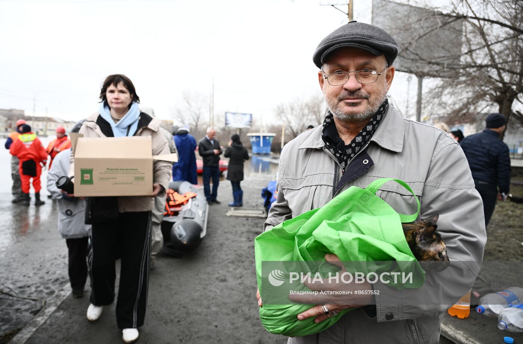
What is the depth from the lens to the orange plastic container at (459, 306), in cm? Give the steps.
Edge pixels: (448, 313), (471, 292)
Physical size parallel to the image plane ≈ 31.0 cm
Size in the image = √((471 - 448)² + (313 - 292)²) = 31 px
Focal length ≈ 310 px
Distance = focal length × physical size / size in the image = 310 × 31.0 / 31 = 310.0 cm
